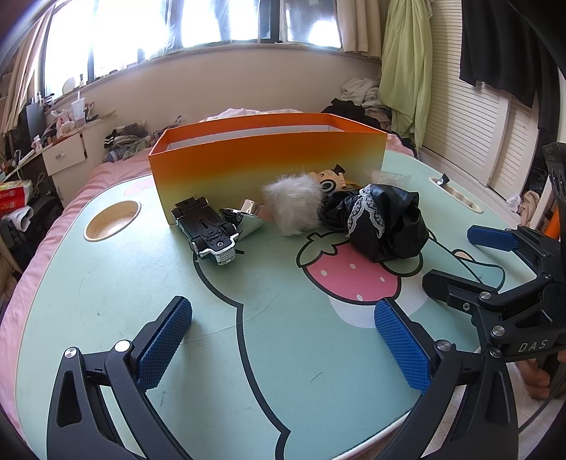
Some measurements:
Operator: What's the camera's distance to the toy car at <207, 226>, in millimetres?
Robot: ~138 mm
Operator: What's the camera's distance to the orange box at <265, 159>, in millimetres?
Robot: ~173 mm
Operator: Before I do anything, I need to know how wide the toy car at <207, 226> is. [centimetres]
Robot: ~2.9 cm
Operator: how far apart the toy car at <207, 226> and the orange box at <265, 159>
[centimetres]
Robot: ~7.7 cm
